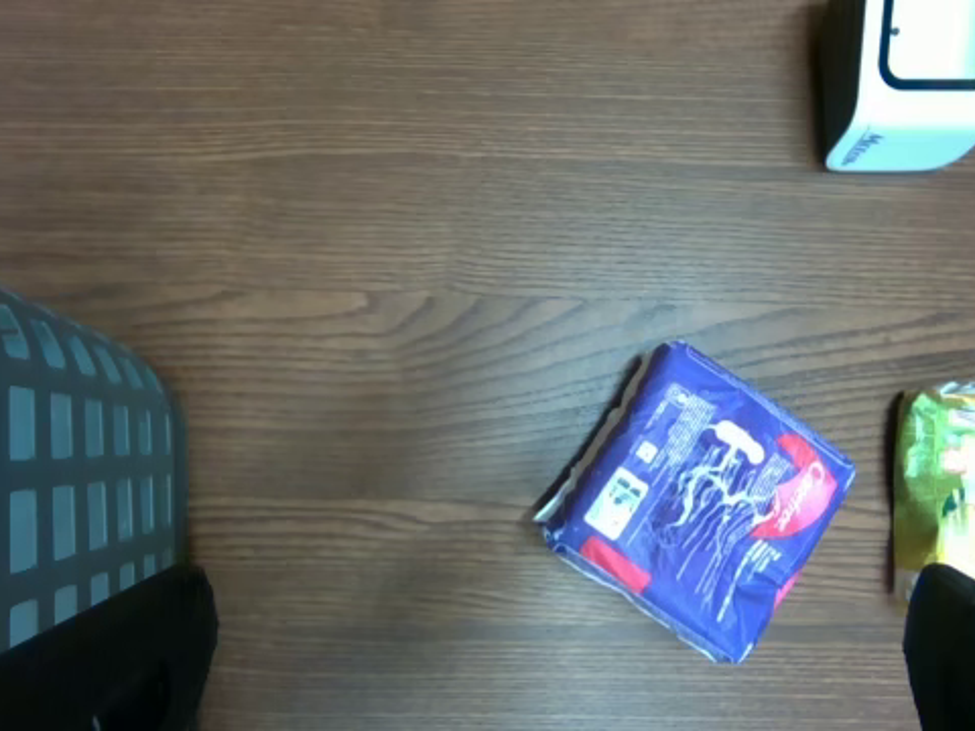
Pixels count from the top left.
[request] Looking at the image, is the grey basket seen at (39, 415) situated on the gripper's left or right?
[reply] left
[request] Under 48 centimeters from my fingertips to the purple packet seen at (693, 506)? Yes or no?
[reply] yes
[request] Say how far the tool tip is from the yellow-green packet seen at (963, 449).
[reply] approximately 36.6 centimeters
[request] Compute the distance along the gripper's forward axis from the finger tips to the grey basket.
[reply] approximately 12.9 centimeters
